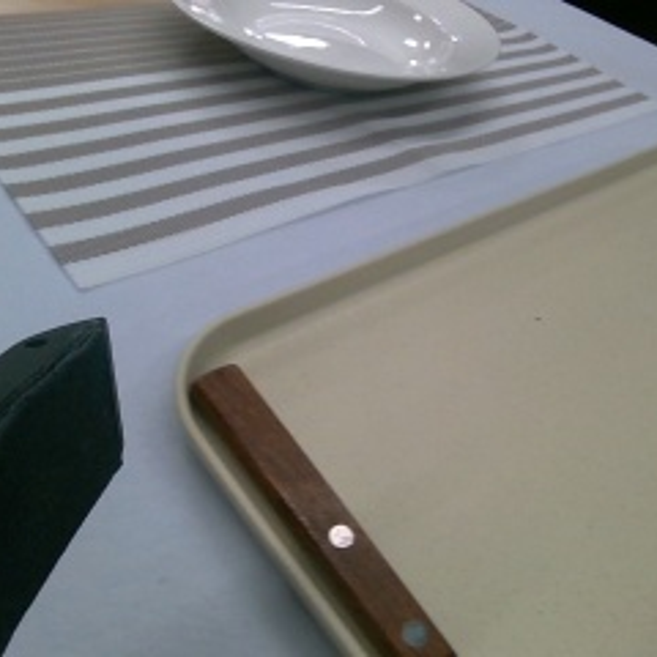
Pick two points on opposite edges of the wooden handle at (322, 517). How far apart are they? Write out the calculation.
True span ≈ 1.4 cm
Edges: (295, 537), (342, 503)
Apparent span = √((342 - 295)² + (537 - 503)²) = 58 px
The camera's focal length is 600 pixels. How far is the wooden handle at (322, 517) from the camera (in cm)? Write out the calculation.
Distance from the camera = focal length · true span / apparent span = 600 · 1.4 / 58 = 14.5 cm
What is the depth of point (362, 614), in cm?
13.6
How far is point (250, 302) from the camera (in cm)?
21.9
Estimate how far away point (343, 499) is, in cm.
16.9
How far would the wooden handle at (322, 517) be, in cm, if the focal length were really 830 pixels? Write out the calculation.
Distance from the camera = focal length · true span / apparent span = 830 · 1.4 / 58 = 20.0 cm
